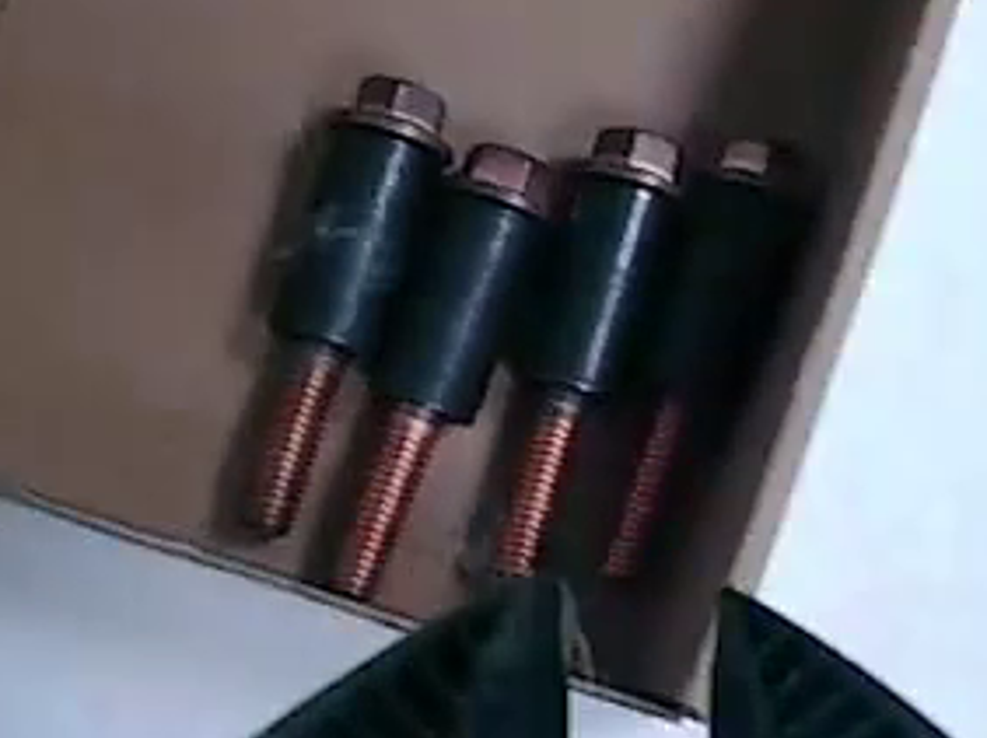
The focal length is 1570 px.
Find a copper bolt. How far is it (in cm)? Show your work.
Pixel: (306, 382)
Endpoints: (260, 534), (317, 347)
Span in the image = √((317 - 260)² + (534 - 347)²) = 195 px
Actual span ≈ 3.1 cm
Depth = focal length × actual span / span in the image = 1570 × 3.1 / 195 = 25.0 cm
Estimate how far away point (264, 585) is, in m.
0.255
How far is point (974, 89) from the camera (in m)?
0.280
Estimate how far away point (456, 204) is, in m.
0.250
